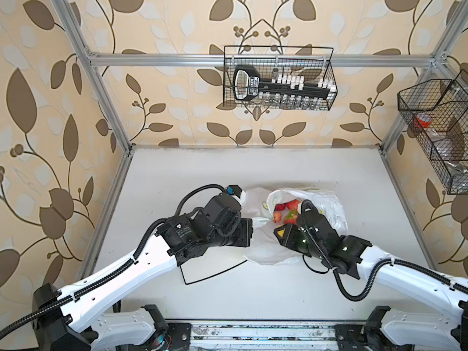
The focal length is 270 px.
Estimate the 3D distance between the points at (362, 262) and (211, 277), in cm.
47.8
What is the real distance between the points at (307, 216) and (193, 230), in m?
0.280
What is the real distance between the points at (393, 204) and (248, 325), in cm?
69.9
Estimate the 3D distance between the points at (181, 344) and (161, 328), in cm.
14.0
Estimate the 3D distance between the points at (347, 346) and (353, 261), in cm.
34.4
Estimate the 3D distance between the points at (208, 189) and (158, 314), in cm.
33.8
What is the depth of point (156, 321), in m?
0.651
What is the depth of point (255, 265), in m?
0.749
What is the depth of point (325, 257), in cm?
59.1
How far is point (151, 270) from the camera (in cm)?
45.6
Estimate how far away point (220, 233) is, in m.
0.577
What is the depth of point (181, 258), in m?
0.493
